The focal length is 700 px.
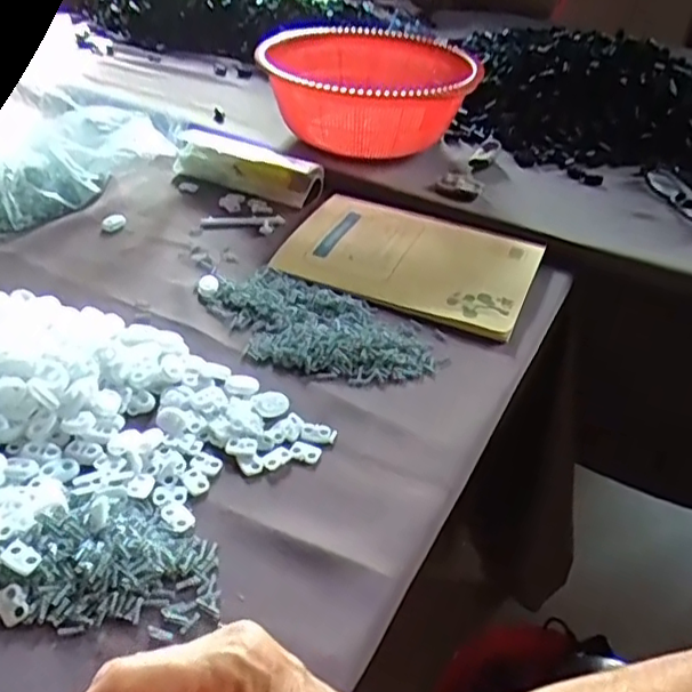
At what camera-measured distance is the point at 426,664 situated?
938 millimetres

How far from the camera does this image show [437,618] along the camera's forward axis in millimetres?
907

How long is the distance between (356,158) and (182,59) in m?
0.41

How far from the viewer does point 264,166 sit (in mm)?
696

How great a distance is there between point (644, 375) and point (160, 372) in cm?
40.6

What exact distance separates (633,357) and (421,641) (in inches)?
20.40

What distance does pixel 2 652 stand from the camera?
31.7cm

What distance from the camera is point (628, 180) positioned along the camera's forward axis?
2.504 feet

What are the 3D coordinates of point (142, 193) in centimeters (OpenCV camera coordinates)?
(-19.9, -14.9, 68.0)

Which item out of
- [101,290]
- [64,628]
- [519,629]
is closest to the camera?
[64,628]

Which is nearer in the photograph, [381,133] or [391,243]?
[391,243]

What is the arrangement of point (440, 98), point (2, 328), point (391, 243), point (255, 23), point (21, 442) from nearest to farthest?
point (21, 442), point (2, 328), point (391, 243), point (440, 98), point (255, 23)

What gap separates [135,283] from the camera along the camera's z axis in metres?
0.56

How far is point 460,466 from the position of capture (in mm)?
423

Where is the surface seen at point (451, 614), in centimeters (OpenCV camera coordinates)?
(13.6, 34.7, 90.0)

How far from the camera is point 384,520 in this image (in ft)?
1.29

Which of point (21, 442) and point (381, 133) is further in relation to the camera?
point (381, 133)

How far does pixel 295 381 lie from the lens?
1.555 feet

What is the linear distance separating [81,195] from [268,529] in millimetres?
425

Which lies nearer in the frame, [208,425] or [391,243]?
[208,425]

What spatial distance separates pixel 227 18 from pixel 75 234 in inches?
23.33

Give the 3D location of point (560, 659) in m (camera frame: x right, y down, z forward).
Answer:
(0.274, 0.401, 0.894)

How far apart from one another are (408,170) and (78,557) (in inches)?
20.34
